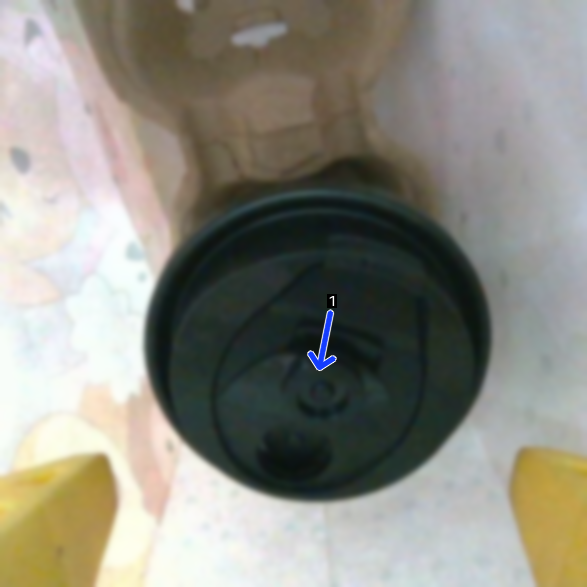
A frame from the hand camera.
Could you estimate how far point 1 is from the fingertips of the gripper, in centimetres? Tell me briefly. It's 2.5 centimetres.
